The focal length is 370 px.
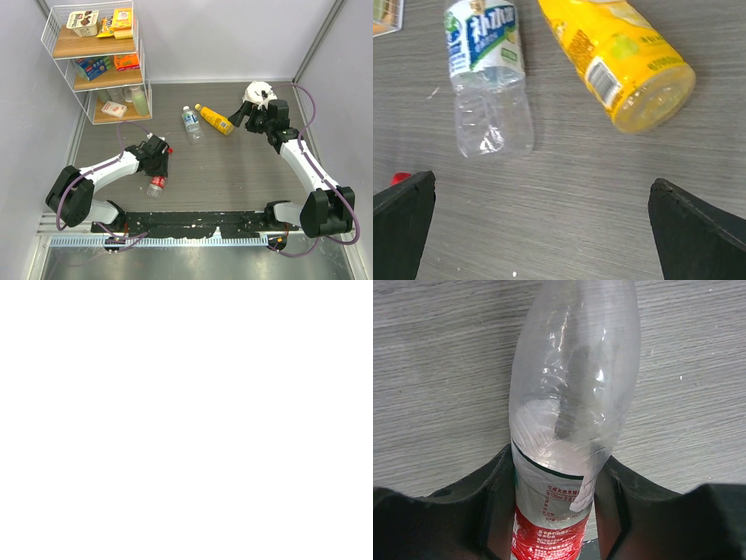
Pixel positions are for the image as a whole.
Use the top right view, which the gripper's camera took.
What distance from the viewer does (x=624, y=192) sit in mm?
319

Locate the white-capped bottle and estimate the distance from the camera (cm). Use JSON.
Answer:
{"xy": [487, 73], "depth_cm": 33.0}

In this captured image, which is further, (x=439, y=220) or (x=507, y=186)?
(x=439, y=220)

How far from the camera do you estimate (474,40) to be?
0.333 meters

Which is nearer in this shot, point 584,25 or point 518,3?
point 584,25

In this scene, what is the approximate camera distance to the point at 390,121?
497 millimetres

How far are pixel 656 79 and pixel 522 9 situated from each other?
20.4 cm

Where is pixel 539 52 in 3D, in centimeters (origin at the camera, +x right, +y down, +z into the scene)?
(-2.0, -8.8, 37.4)

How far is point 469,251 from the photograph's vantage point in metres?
0.406

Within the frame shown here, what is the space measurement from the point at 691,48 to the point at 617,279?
0.202m

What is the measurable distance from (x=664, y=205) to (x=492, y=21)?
267 mm

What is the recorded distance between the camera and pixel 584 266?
1.094ft

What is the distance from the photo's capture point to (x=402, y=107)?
0.486 m

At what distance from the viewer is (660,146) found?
0.305m

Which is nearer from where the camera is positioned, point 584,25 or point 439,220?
point 584,25

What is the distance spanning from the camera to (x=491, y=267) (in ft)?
1.275

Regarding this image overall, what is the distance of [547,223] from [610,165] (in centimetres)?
8.7

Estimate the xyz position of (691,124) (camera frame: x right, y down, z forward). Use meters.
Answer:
(0.104, -0.012, 0.293)
